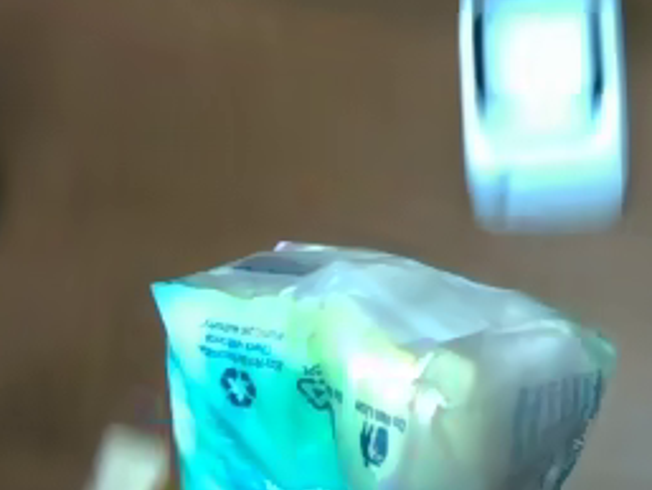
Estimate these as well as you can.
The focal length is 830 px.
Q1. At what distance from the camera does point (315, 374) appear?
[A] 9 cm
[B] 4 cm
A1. [A]

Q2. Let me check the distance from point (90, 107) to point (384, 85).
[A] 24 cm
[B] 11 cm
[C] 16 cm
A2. [A]

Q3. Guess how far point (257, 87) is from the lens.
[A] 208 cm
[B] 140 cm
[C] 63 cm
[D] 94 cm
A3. [C]

